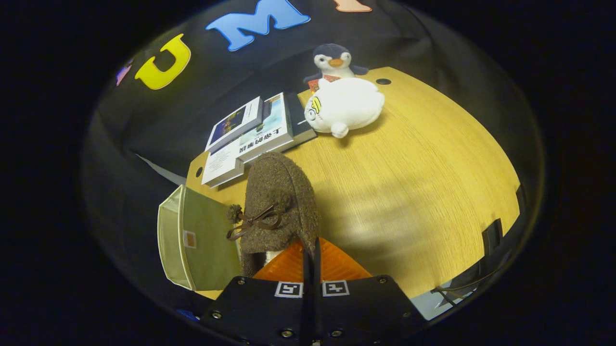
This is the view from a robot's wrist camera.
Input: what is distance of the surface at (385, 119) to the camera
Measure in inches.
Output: About 13.6 inches from the camera.
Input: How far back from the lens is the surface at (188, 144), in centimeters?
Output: I'd estimate 68.6 centimeters.
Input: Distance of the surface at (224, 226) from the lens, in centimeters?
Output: Approximately 34.1 centimeters.
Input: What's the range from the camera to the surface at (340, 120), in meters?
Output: Close to 0.313 meters.
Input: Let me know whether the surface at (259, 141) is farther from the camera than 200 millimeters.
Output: yes
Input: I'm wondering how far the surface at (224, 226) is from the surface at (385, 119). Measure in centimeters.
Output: approx 51.2 centimeters
